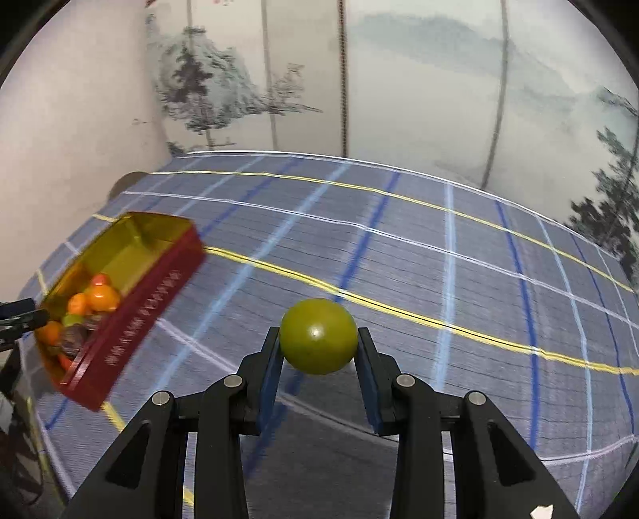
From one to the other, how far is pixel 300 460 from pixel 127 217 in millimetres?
385

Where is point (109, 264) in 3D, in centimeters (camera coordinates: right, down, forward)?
(-31.7, -1.1, 27.7)

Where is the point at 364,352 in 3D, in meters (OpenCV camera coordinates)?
(0.019, 0.033, 0.095)

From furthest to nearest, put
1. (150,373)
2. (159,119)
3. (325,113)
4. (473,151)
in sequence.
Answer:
1. (159,119)
2. (325,113)
3. (473,151)
4. (150,373)

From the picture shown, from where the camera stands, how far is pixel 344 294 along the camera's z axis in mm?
228

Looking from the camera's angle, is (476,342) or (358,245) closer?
(476,342)

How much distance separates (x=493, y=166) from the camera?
22.39 inches

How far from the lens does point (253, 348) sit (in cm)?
19.1

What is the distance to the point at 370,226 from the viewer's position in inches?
11.99

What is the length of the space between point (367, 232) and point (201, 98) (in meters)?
1.43

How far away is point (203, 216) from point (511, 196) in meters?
0.85

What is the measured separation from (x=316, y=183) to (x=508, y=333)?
36.0 centimetres

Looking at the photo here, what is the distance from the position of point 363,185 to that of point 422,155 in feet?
1.49

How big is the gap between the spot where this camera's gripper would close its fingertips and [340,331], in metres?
0.03

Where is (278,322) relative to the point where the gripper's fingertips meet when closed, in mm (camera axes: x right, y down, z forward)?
(-35, 8, 80)

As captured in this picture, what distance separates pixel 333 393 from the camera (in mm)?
163

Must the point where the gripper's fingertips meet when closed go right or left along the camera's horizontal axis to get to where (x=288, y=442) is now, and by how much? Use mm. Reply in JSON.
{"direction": "left", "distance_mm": 20}

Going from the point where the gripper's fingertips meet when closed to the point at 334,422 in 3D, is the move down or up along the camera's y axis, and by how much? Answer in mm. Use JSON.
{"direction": "down", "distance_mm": 68}

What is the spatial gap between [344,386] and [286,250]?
0.16 m

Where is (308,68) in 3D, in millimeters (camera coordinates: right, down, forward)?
(-30, -757, 681)

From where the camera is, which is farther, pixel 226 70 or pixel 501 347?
pixel 226 70

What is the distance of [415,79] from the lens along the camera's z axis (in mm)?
517

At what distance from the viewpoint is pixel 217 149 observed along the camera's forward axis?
1.28 m

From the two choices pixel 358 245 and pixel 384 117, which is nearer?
pixel 358 245

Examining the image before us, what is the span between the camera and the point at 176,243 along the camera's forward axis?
0.730 ft

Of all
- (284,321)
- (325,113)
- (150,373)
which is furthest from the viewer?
(325,113)

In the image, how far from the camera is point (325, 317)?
0.331 ft
